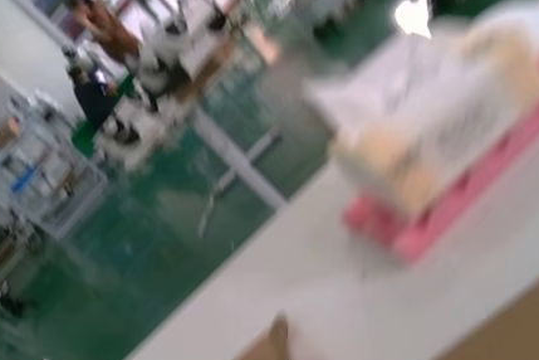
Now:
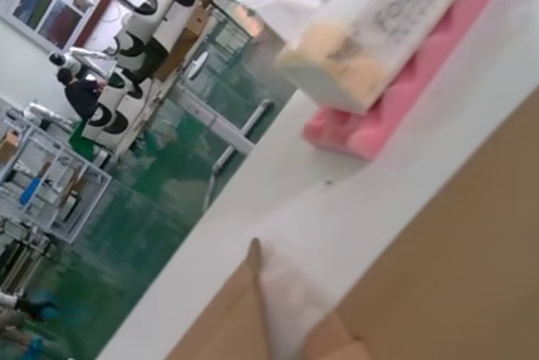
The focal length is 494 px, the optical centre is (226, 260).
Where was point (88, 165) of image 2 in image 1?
[87, 163]
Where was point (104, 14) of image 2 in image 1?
[121, 14]
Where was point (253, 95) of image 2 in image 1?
[258, 118]
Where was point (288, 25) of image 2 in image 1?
[348, 120]
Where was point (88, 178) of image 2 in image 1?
[85, 176]
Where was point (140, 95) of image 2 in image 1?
[155, 110]
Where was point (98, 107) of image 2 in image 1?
[110, 116]
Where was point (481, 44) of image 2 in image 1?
[533, 175]
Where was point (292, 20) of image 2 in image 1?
[352, 117]
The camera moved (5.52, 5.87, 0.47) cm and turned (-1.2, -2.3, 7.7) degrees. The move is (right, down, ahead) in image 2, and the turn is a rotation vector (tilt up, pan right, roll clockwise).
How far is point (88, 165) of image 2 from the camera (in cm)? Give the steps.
Same point in image 1: (87, 163)
Lens distortion: small
Without the rotation = (87, 163) rotated by (1.2, 2.3, -7.7) degrees = (95, 171)
Disparity in x = 95 − 88 = 7 px, too small to triangulate
Depth by eye ≈ 577.3 cm
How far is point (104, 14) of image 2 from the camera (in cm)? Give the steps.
Same point in image 1: (121, 14)
Lens distortion: small
Without the rotation = (121, 14) rotated by (1.2, 2.3, -7.7) degrees = (108, 18)
Disparity in x = 108 − 104 = 4 px, too small to triangulate
Depth by eye ≈ 579.4 cm
